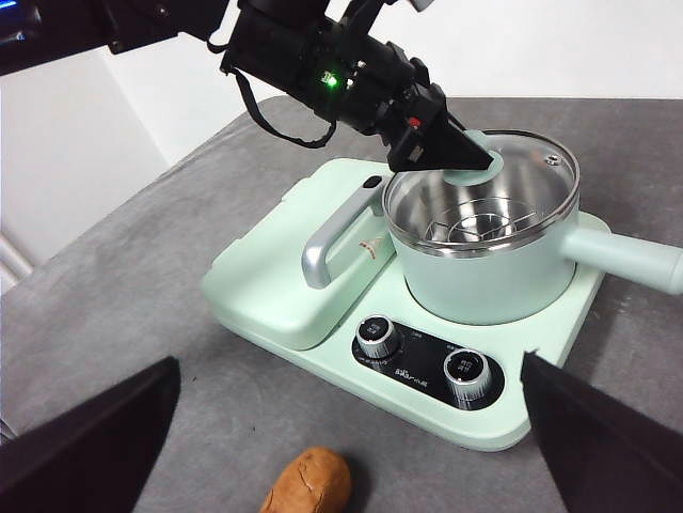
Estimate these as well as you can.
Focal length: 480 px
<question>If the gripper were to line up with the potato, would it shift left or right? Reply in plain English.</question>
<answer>The answer is left.</answer>
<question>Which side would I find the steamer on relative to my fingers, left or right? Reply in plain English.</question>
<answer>Right, I think.</answer>
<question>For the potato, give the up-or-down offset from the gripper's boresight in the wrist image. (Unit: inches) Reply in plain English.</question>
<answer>Approximately 8.4 inches down.</answer>
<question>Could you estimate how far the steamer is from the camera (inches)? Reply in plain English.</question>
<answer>Roughly 14.3 inches.</answer>
